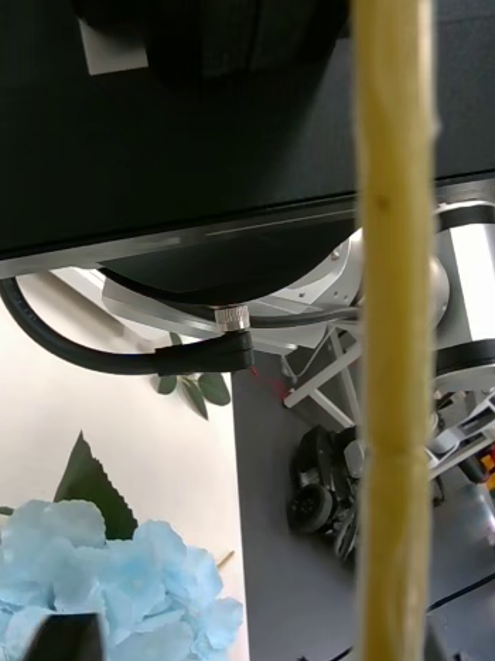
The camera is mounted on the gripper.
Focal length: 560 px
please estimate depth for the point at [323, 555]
~227.2 centimeters

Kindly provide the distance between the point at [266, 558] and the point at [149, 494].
~160.8 centimeters

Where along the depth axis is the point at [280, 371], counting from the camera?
~323.6 centimeters

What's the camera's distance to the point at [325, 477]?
~233.9 centimeters

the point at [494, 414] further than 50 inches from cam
Yes

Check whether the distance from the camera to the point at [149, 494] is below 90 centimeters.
Yes

